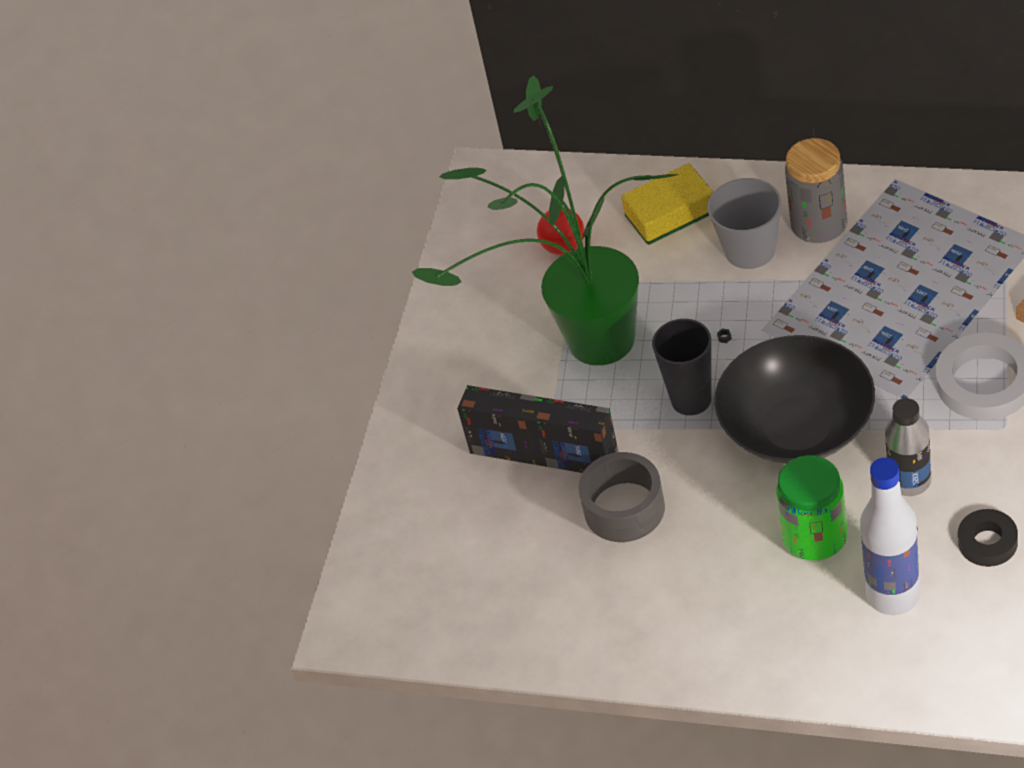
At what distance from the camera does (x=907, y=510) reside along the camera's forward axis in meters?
2.60

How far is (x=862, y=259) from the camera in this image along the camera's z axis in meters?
3.04

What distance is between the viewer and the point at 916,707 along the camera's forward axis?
2629 mm

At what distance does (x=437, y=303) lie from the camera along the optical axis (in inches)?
122.60

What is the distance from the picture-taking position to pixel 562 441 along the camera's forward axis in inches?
112.75

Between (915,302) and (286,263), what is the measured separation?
1.71 metres

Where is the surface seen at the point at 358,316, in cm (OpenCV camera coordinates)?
(-27.3, -12.0, 432.4)

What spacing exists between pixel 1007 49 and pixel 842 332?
1.655 feet

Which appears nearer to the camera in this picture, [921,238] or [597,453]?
[597,453]

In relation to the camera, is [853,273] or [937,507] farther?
[853,273]

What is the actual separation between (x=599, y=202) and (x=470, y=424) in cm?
30.9

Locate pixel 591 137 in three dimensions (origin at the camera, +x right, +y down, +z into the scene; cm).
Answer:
(11.4, -35.5, 350.4)

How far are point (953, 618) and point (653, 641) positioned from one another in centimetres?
33.4

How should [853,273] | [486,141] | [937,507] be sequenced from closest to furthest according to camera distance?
1. [937,507]
2. [853,273]
3. [486,141]

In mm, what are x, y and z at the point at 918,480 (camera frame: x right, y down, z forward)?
(465, 110, 2785)

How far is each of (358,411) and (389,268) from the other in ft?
1.08

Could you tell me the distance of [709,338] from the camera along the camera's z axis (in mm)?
2859

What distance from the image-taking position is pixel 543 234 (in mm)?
3100

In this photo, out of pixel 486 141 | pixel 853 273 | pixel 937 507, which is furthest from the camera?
pixel 486 141

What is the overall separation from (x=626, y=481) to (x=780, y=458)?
0.19 m

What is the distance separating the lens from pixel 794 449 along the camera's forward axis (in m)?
2.87

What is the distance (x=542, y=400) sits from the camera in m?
2.87
